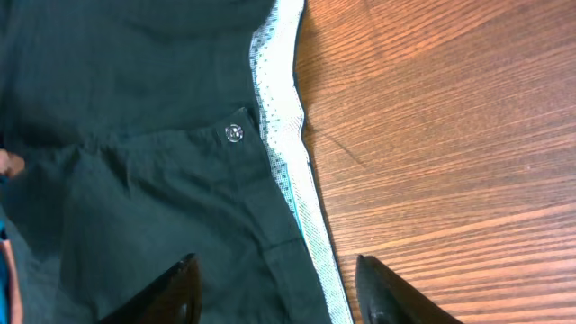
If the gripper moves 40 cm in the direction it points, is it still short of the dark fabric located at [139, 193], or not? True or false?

false

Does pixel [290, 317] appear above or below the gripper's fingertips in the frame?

below

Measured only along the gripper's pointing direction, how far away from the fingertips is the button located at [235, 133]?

0.169 m

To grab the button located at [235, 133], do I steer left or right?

left

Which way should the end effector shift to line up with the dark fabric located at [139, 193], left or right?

left

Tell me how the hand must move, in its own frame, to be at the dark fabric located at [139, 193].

left 0.153 m, down 0.084 m, forward 0.188 m

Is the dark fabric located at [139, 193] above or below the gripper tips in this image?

above

